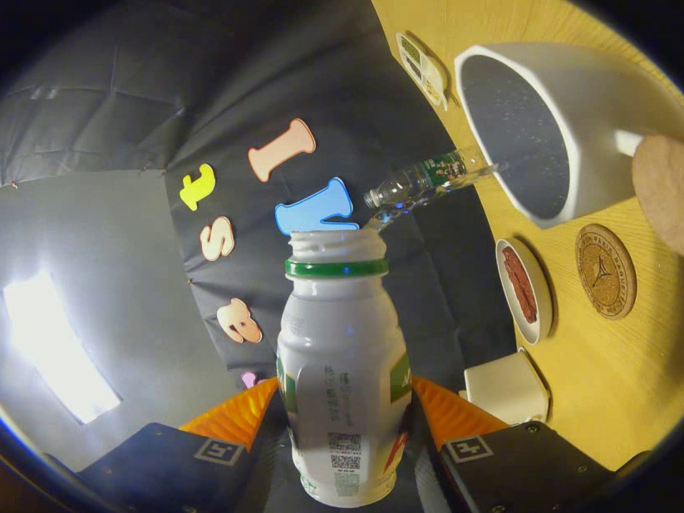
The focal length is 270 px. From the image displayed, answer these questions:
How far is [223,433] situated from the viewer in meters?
0.070

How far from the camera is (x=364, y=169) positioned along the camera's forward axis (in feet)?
2.494

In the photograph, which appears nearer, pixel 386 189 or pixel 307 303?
pixel 307 303

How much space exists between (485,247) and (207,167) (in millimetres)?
1127

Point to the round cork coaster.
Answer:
[605, 271]

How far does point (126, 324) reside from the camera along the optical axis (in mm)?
1140

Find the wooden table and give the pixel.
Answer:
[632,375]

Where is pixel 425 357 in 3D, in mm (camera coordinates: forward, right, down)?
(733, 249, 344)

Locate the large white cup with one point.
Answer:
(557,117)

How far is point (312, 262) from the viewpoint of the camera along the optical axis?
0.096 m

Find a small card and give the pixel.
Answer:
[422,67]

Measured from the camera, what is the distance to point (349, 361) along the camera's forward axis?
8.7 cm

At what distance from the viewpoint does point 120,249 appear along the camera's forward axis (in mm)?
1162

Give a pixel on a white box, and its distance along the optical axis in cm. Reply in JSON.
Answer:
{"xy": [507, 387], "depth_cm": 35.2}

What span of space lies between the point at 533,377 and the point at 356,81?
1.021m

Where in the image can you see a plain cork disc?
(677, 194)

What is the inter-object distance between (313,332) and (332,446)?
2.43 inches

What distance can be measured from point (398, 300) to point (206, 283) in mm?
859

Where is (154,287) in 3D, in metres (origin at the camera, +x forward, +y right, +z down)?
(1.227, -1.029, 0.177)

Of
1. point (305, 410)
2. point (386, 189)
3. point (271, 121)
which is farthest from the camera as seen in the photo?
point (271, 121)

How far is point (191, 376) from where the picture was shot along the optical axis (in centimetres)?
123.5

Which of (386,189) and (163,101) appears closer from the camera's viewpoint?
(386,189)

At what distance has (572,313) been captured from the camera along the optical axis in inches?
9.39
